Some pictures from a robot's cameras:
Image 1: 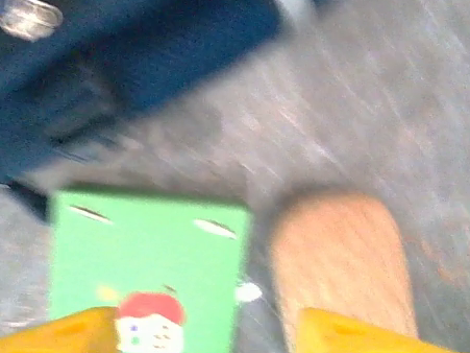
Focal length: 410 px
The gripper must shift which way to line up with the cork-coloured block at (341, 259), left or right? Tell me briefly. right
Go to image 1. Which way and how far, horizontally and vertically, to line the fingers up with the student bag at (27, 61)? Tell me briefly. I'd say 6.8 cm to the left and 4.4 cm up.
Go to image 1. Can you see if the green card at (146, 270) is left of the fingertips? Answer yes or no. Yes.
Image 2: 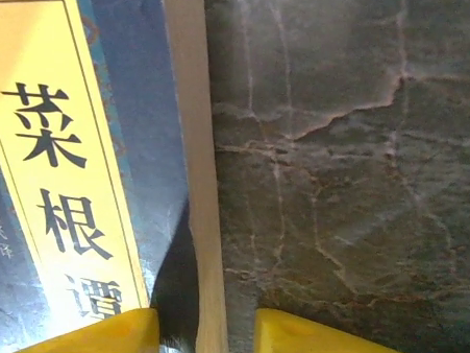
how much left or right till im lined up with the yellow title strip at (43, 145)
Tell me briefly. Something like 3.3 cm to the left.
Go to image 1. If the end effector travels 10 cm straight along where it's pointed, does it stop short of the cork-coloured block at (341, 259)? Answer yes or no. No.
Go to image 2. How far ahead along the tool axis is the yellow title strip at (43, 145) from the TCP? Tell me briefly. Close to 0.5 cm.
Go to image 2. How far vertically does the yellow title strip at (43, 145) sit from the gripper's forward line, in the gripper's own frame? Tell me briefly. 4.3 cm up relative to the gripper axis.
